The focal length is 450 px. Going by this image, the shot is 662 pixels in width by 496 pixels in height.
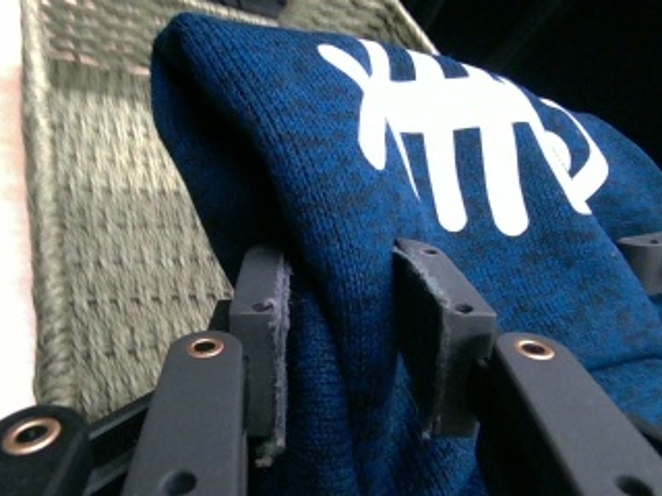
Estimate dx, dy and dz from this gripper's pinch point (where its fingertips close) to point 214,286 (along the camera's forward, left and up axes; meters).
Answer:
(0.148, 0.072, -0.015)

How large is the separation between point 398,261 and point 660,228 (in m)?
0.155

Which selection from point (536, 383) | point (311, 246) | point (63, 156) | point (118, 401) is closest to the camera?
point (536, 383)

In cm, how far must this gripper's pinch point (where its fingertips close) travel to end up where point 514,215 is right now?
8.1

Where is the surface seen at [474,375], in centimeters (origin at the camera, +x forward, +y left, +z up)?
(7.6, -2.4, -2.1)

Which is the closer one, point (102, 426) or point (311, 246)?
point (102, 426)

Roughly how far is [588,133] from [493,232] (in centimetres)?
7.9

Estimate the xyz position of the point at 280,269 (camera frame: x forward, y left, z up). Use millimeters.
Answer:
(93, 11, -5)

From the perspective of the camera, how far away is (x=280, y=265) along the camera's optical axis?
0.309ft

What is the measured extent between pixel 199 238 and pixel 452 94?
175 mm

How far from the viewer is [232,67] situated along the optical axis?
9.1cm

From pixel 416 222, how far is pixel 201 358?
0.075 m

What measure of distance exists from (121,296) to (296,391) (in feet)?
0.573

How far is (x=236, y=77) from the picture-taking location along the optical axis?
9.1 cm

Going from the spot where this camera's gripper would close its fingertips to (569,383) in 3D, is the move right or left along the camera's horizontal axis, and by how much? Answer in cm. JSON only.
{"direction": "right", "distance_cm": 3.1}

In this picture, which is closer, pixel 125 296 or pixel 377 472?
pixel 377 472

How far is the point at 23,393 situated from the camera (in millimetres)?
186

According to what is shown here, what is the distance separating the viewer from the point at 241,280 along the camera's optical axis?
86mm

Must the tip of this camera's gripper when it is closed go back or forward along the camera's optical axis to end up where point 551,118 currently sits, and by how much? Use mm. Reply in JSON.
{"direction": "forward", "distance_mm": 75}

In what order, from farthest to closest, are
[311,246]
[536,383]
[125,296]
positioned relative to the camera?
[125,296]
[311,246]
[536,383]

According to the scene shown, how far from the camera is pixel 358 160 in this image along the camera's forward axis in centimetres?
9.7

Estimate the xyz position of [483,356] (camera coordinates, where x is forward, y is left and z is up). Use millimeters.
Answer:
(75, -25, -18)

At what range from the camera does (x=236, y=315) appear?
7.5cm

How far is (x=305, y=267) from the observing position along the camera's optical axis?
9.8 cm

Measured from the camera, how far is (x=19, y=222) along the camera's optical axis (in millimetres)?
227

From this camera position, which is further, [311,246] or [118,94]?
[118,94]

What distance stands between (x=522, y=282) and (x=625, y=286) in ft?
0.142
